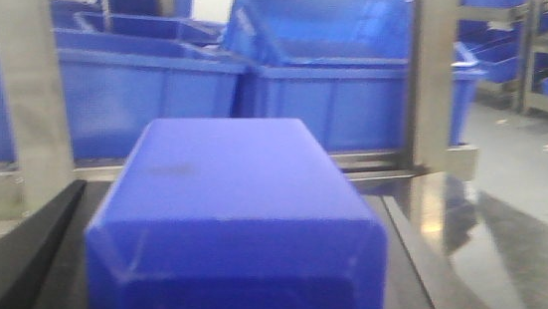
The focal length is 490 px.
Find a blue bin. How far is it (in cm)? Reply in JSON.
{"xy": [123, 83], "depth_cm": 75.2}
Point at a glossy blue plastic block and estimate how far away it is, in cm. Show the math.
Pixel: (236, 248)
Endpoints: (87, 248), (385, 248)
Size in pixels = 385 - 87 = 298 px
True size ≈ 4.3 cm
Distance from the camera = focal length * true size / size in pixels = 490 * 4.3 / 298 = 7.1 cm
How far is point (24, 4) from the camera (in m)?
0.58
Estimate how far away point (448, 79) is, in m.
0.81
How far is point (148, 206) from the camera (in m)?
0.08
